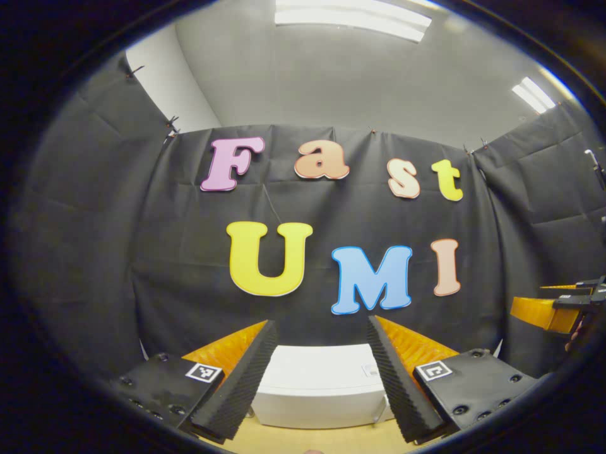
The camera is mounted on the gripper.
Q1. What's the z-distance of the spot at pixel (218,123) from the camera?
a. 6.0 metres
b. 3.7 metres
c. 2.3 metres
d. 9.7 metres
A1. c

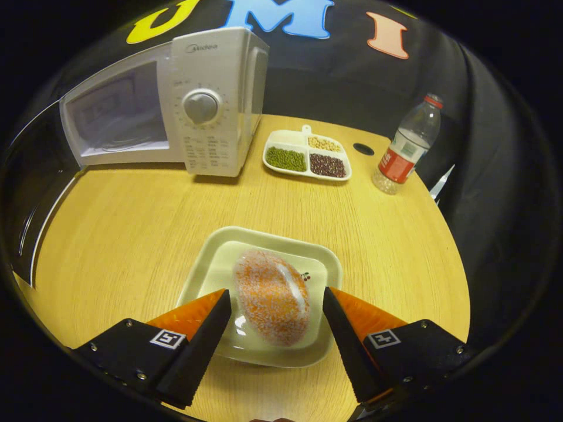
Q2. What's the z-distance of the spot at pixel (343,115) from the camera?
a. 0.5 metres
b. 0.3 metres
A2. a

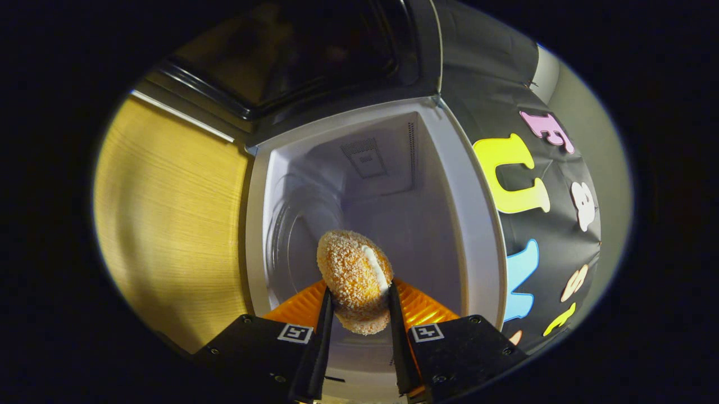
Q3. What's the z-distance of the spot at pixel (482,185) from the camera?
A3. 0.1 metres.

